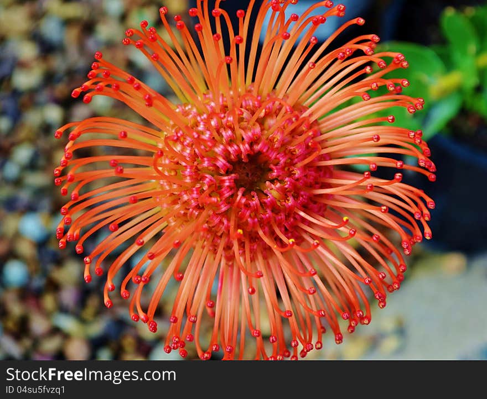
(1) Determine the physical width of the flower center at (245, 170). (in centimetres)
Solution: 4.8 centimetres.
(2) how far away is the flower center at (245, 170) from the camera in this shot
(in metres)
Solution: 0.248 metres.
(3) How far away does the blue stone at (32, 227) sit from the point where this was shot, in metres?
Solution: 0.354 metres.
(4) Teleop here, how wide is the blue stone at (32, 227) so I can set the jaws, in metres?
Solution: 0.014 metres.
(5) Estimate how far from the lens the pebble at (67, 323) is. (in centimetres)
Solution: 34.9 centimetres.
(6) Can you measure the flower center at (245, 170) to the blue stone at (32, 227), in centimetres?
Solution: 14.3 centimetres.
